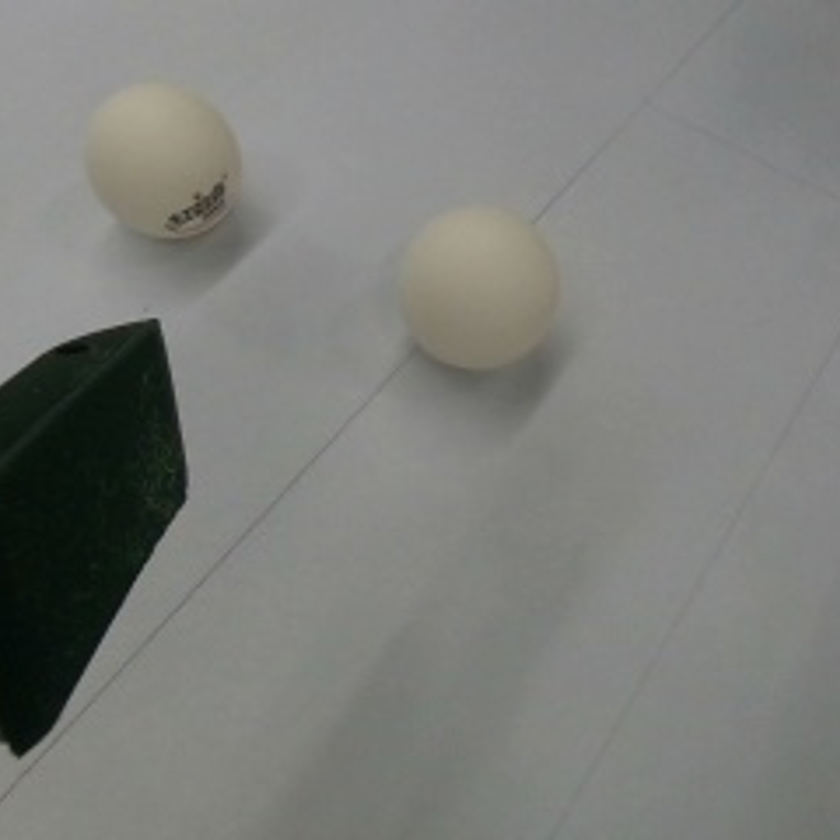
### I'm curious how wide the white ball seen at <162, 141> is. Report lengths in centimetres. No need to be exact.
4 cm.

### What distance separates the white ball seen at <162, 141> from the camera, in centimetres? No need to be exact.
19 cm.

